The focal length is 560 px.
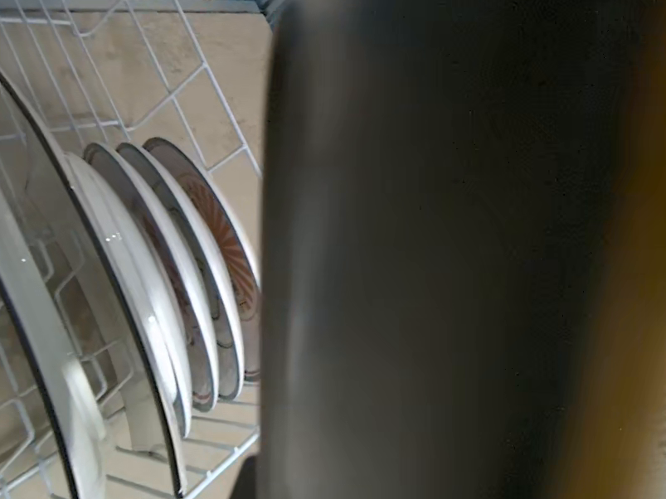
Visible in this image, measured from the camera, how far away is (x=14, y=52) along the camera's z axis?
1.638ft

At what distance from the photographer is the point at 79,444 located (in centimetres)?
22.4

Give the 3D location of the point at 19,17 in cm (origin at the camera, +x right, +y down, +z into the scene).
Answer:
(-30.7, -21.2, 51.1)

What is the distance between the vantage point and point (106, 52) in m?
0.58

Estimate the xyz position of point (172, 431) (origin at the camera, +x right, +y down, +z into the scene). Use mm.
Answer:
(-72, 74, 258)

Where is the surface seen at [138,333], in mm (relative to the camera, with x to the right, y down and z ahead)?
(-88, 34, 254)

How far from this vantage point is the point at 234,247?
367 millimetres

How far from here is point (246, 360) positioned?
0.39 m

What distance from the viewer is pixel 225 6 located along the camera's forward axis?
77.8 centimetres

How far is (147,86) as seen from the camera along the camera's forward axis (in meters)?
0.61

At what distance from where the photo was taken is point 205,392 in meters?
0.37

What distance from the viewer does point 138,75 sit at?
60.7 centimetres
